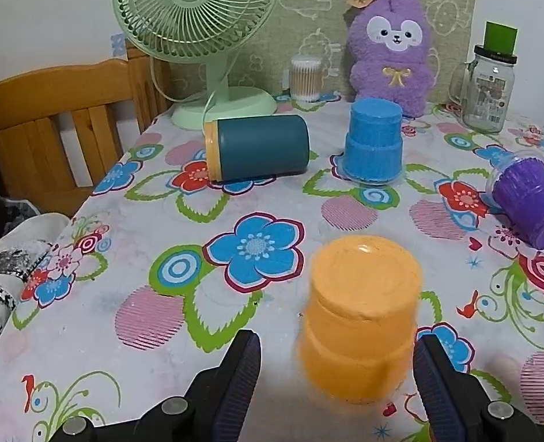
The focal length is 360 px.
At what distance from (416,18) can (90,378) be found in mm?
643

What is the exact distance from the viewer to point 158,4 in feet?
1.208

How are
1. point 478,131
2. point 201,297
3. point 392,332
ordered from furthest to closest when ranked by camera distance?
point 478,131, point 201,297, point 392,332

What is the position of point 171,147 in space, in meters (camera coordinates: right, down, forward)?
(-0.143, -0.104, 0.480)

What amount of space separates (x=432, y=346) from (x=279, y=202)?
0.263 meters

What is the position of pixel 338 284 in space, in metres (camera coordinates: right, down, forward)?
(0.029, 0.028, 0.153)

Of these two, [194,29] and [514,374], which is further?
[194,29]

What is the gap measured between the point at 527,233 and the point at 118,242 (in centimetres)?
38.8

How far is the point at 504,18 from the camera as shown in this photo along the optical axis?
1.615 feet

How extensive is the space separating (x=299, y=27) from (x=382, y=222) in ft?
1.436

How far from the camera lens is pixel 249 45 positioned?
59.9cm

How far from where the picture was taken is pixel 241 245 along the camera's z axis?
0.304 meters

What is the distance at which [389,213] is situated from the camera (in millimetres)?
328

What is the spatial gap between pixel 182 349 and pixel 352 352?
12.3cm

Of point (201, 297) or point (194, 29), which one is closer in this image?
point (201, 297)

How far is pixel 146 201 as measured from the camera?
37.1cm

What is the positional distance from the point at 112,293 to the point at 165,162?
0.219 meters

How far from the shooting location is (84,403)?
0.189 meters

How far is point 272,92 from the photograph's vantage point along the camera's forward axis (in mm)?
649

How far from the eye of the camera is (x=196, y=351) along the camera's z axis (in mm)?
222

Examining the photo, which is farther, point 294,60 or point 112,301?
point 294,60

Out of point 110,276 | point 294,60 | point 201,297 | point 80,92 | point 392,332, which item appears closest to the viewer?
point 392,332

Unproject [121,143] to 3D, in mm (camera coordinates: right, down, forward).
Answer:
(-335, -171, 723)
